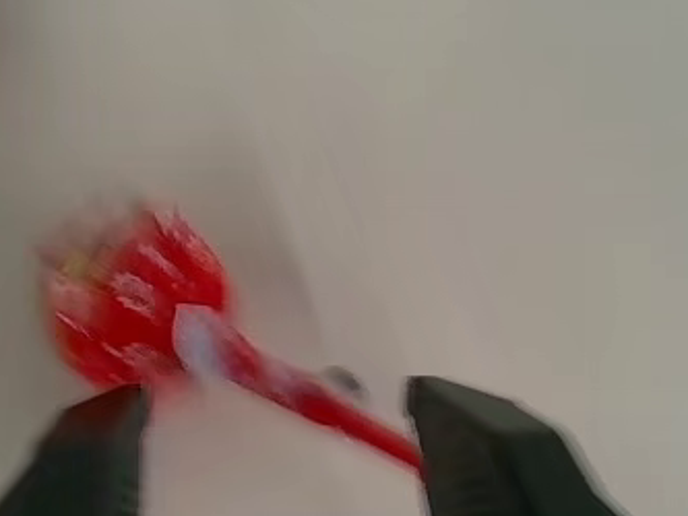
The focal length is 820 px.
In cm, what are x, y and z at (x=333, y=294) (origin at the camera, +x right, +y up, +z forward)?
(-0.2, -0.6, 12.7)

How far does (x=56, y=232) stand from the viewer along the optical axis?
0.395 feet

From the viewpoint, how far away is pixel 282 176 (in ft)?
0.43

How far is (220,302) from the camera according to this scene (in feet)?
0.37

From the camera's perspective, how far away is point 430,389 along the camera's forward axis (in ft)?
0.31

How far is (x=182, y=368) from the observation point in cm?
10.7

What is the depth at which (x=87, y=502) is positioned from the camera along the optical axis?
6.8 centimetres

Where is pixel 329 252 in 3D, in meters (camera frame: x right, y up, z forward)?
(-0.003, 0.001, 0.130)

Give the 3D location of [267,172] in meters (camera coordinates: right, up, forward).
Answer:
(-0.013, 0.014, 0.132)

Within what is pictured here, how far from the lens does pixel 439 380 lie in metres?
0.10

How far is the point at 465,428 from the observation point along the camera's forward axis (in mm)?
83

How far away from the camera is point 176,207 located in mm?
126
